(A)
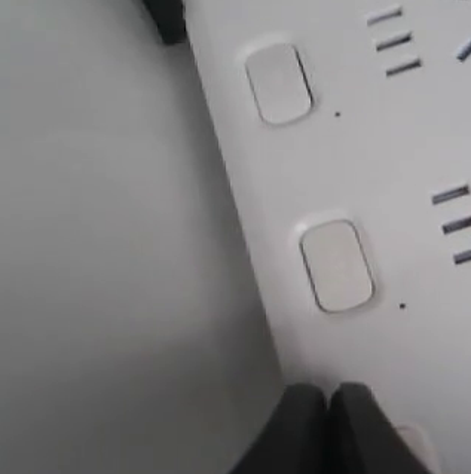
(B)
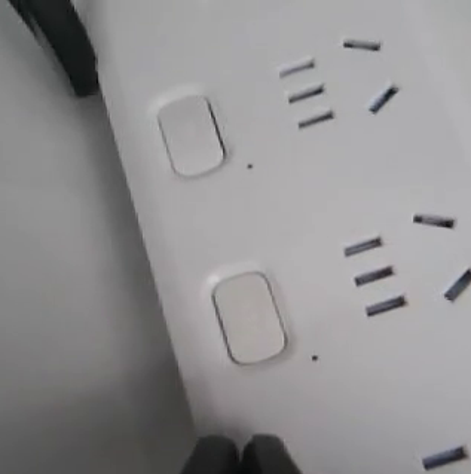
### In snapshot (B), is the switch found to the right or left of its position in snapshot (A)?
left

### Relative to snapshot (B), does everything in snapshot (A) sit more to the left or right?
right

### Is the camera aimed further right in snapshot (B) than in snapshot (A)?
yes

